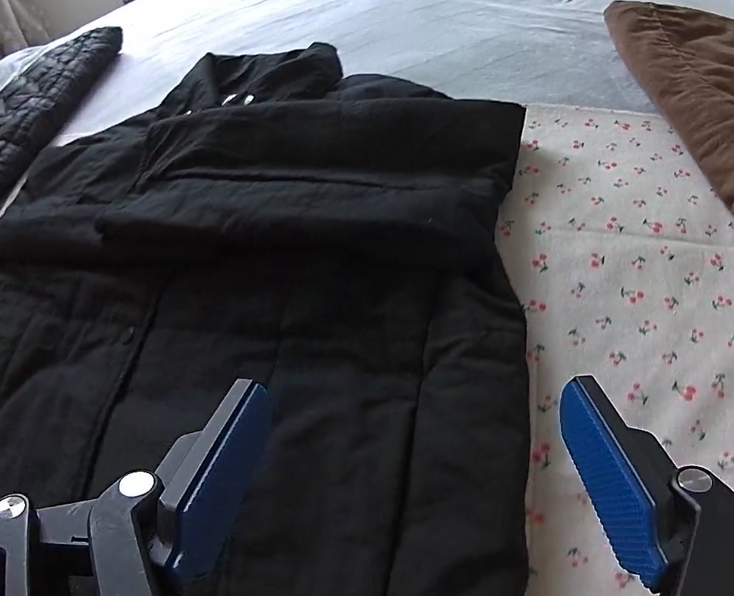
Depth to the bed @ 416,4, please. Answer: 724 mm
What is the distance between the camera and the flower-printed cover @ 652,272? Answer: 338 mm
Tell me the distance from the viewpoint to the point at 442,198. Answer: 352 mm
Depth-wise, which is further back, the point at 207,89 or the point at 375,563? Answer: the point at 207,89
What's the camera's distance to the point at 515,153? Answer: 418 mm
